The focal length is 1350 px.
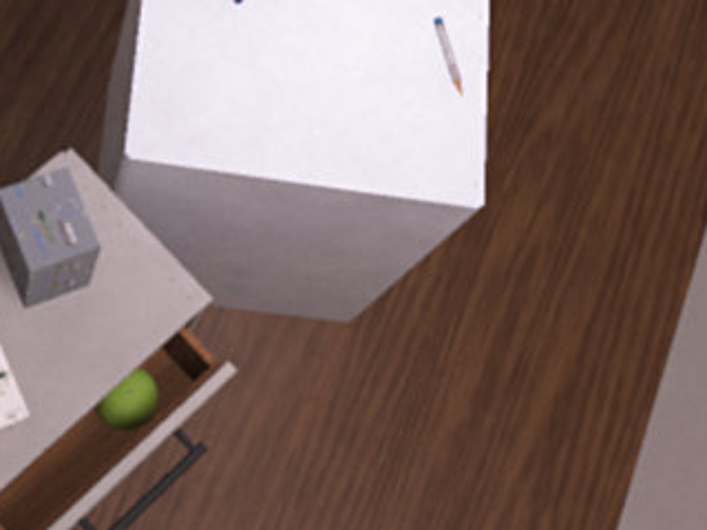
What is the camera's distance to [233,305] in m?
1.69

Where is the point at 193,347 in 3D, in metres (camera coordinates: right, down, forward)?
(-0.153, 0.079, 1.276)

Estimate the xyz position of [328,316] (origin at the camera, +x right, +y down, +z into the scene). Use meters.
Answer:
(-0.033, 0.066, 1.715)

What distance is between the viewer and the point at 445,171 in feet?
4.24

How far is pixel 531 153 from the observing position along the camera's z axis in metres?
1.88

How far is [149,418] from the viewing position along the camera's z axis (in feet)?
4.28

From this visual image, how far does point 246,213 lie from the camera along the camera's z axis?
1341 millimetres

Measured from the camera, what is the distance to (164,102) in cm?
123.5

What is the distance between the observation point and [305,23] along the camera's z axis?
50.99 inches

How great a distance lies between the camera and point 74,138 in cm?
170.6

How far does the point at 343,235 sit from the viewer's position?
1.39m

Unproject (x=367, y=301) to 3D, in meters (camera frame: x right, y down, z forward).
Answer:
(0.017, 0.044, 1.634)
